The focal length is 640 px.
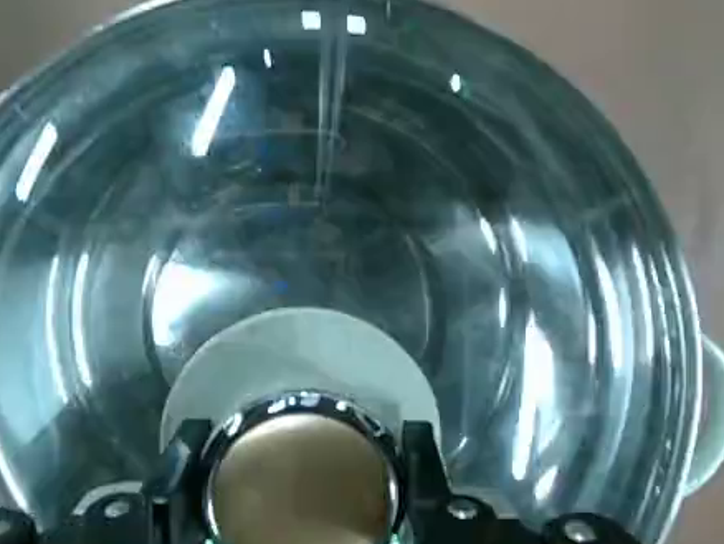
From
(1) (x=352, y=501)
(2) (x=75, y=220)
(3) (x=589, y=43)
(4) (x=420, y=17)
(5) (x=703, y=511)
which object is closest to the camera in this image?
(1) (x=352, y=501)

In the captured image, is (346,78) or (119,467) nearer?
(346,78)

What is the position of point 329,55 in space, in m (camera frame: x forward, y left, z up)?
(0.181, 0.009, 0.062)

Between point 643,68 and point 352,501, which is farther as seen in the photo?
point 643,68

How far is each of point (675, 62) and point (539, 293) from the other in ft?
0.62

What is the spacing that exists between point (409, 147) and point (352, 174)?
24 mm

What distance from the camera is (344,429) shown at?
12.3cm

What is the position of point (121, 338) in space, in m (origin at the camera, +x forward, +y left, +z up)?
(0.224, 0.084, -0.023)

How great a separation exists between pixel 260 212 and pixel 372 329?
0.309 feet

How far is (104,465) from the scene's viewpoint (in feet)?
0.70

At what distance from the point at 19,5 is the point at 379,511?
28.5cm

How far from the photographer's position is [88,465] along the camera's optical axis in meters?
0.21

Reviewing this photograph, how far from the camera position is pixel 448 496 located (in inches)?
4.45

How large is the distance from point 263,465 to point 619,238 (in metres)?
0.12

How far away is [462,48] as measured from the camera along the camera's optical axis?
0.17 m

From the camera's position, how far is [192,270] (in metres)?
0.23

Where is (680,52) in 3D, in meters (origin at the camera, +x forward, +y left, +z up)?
(0.317, -0.158, 0.109)

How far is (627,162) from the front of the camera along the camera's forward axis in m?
0.18

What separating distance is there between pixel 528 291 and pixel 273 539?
4.61 inches

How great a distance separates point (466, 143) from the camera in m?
0.20

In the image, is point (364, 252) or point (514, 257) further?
point (364, 252)

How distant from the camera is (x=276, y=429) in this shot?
0.401 ft

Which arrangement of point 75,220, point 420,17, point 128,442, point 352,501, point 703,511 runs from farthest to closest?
1. point 703,511
2. point 128,442
3. point 75,220
4. point 420,17
5. point 352,501
